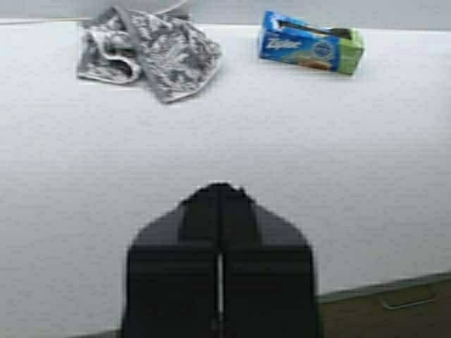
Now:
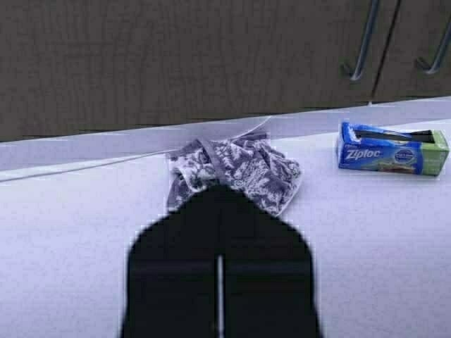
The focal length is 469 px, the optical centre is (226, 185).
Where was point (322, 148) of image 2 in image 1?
[243, 37]
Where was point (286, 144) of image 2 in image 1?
[206, 29]
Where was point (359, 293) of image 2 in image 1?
[267, 167]
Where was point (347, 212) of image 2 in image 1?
[263, 97]
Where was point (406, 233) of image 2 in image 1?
[317, 121]
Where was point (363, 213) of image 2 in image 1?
[279, 100]
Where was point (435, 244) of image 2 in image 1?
[342, 132]
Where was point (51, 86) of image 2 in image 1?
out of view
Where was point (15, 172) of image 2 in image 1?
out of view
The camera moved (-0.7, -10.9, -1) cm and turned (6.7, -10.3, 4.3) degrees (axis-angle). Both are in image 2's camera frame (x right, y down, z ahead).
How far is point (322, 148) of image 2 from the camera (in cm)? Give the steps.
Same point in image 1: (243, 37)
Lens distortion: small
Corrected for the turn = (243, 37) rotated by (-6.7, 10.3, -4.3) degrees = (318, 89)
Parallax in y = 89 - 148 = -59 px
Pixels from centre = 89 - 185 = -96 px
Depth = (focal length * move down - pixels from centre * move ahead) / parallax = (469 * (-10.9) - (-96) * (-1)) / (-59) = (-5112.1 - 96) / (-59) = -5208.1 / (-59) = 88.3 cm
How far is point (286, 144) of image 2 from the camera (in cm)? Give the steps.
Same point in image 1: (206, 29)
Lens distortion: small
Corrected for the turn = (206, 29) rotated by (-6.7, 10.3, -4.3) degrees = (281, 86)
Parallax in y = 86 - 144 = -58 px
Pixels from centre = 86 - 185 = -99 px
Depth = (focal length * move down - pixels from centre * move ahead) / parallax = (469 * (-10.9) - (-99) * (-1)) / (-58) = (-5112.1 - 99) / (-58) = -5211.1 / (-58) = 89.8 cm
